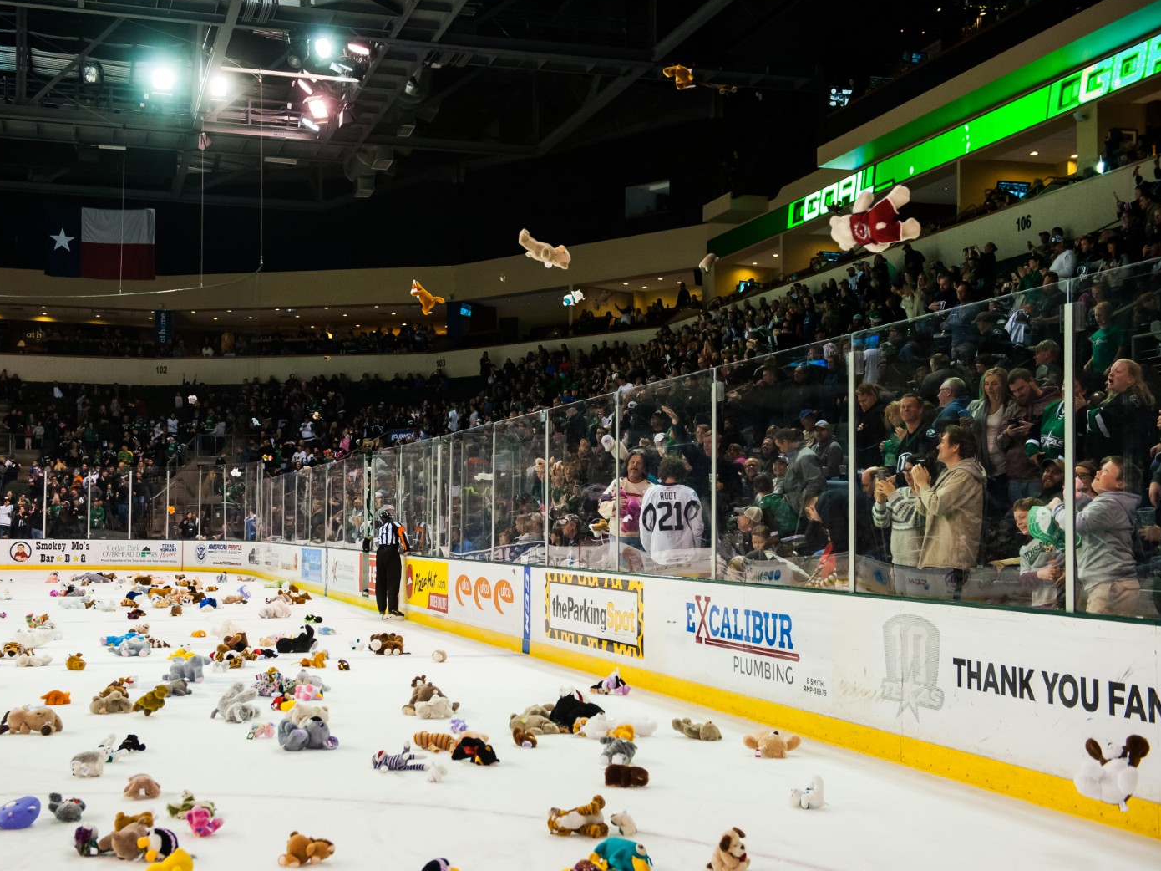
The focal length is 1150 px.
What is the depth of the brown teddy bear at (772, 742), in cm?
693.4
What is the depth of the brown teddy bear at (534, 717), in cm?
773.0
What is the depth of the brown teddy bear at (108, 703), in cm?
829.7
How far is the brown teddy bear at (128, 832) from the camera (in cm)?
453.9
